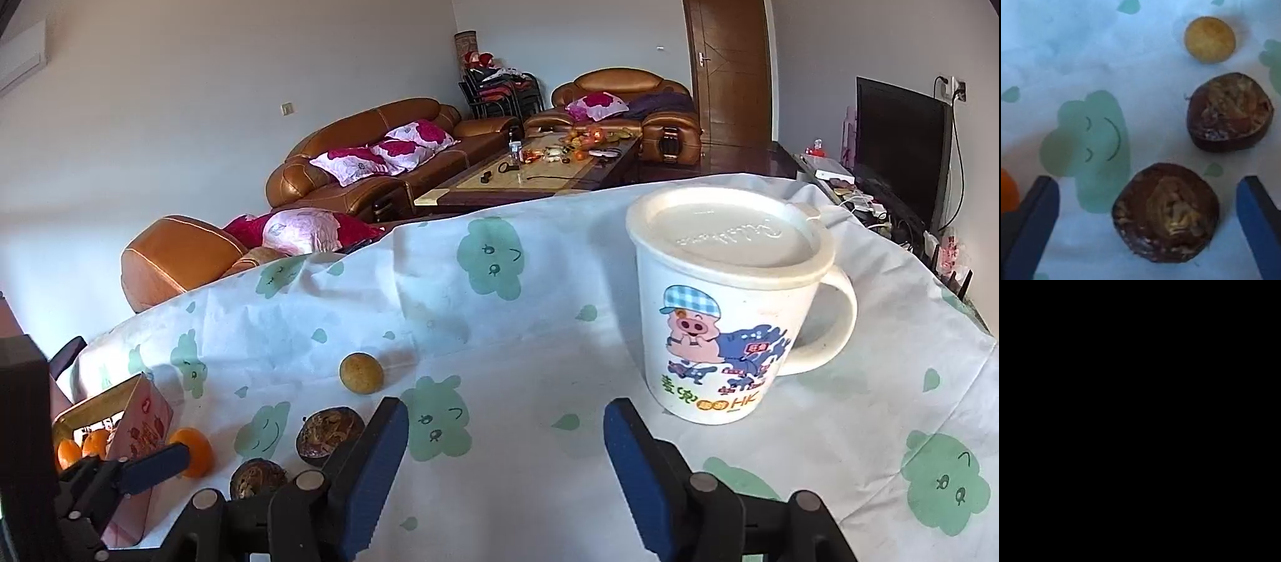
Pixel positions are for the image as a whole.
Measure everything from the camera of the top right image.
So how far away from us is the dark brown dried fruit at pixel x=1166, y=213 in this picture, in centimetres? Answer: 11.0 cm
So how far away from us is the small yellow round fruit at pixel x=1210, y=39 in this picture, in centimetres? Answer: 16.6 cm
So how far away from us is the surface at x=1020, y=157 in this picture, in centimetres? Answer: 15.8 cm
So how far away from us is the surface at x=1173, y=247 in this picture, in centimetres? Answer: 10.9 cm
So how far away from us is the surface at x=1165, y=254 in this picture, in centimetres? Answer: 11.1 cm
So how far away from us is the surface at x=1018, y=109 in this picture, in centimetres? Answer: 17.6 cm
